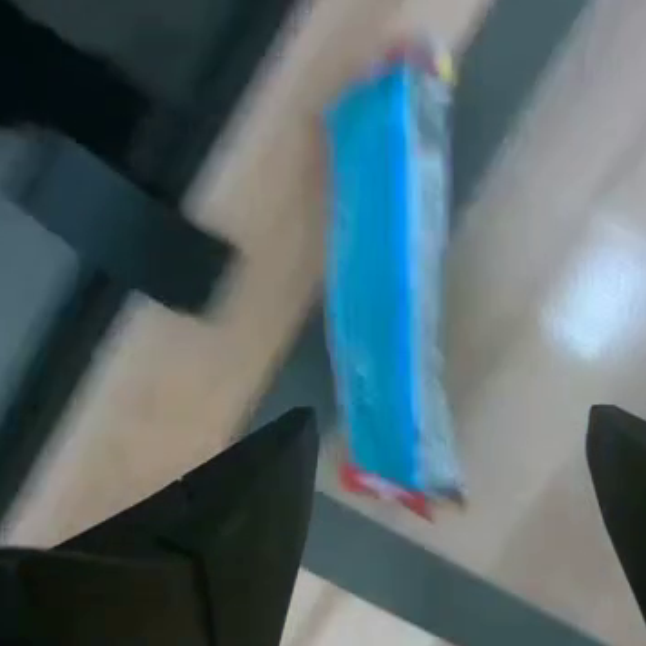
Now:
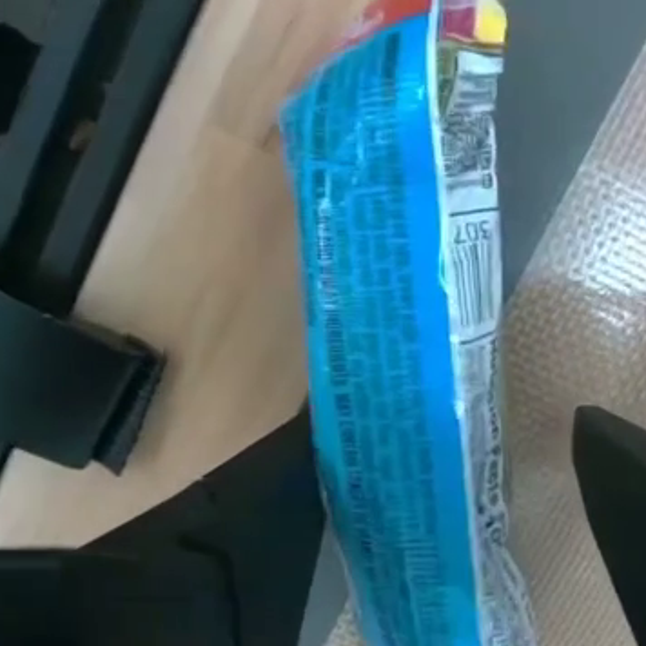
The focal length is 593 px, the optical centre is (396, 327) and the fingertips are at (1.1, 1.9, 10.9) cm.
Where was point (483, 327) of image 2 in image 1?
[433, 229]
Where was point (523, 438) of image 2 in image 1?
[453, 317]
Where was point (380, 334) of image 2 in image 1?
[370, 239]
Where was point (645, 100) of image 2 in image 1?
[540, 115]
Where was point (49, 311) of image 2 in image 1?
[165, 204]
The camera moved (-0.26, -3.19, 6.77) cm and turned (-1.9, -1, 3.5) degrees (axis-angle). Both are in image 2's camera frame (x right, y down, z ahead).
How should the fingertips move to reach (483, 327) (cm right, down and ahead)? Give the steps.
In image 1: (433, 229)
Lens distortion: small
Without the rotation = (433, 229) rotated by (1.9, 1, -3.5) degrees = (437, 206)
Disparity in y = 206 - 327 = -121 px
Pixels from centre = 206 - 327 = -121 px
Depth = (focal length · move down - pixels from centre · move ahead) / disparity = (593 · (-3.19) - (-121) · 6.77) / (-121) = (-1891.67 - (-819.17)) / (-121) = -1072.5 / (-121) = 8.9 cm
Right of the camera = (x - centre x) · depth / focal length = (483 - 396) · 8.9 / 593 = 1.3 cm
Down from the camera = (y - centre y) · depth / focal length = (327 - 327) · 8.9 / 593 = 0.0 cm
From the fingertips = (right, down, depth) - fingertips = (1.3, 0.0, 8.9) - (1.1, 1.9, 10.9) = (0.2, -1.9, -2.0) cm
Between the fingers? no
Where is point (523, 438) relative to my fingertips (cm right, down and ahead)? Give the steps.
In image 1: (453, 317)
Lens distortion: small
Without the rotation = (453, 317) rotated by (1.9, 1, -3.5) degrees = (462, 293)
Disparity in y = 293 - 438 = -145 px
Pixels from centre = 293 - 327 = -34 px
Depth = (focal length · move down - pixels from centre · move ahead) / disparity = (593 · (-3.19) - (-34) · 6.77) / (-145) = (-1891.67 - (-230.18)) / (-145) = -1661.49 / (-145) = 11.5 cm
Right of the camera = (x - centre x) · depth / focal length = (523 - 396) · 11.5 / 593 = 2.5 cm
Down from the camera = (y - centre y) · depth / focal length = (438 - 327) · 11.5 / 593 = 2.2 cm
From the fingertips = (right, down, depth) - fingertips = (2.5, 2.2, 11.5) - (1.1, 1.9, 10.9) = (1.4, 0.3, 0.6) cm
Between the fingers? yes
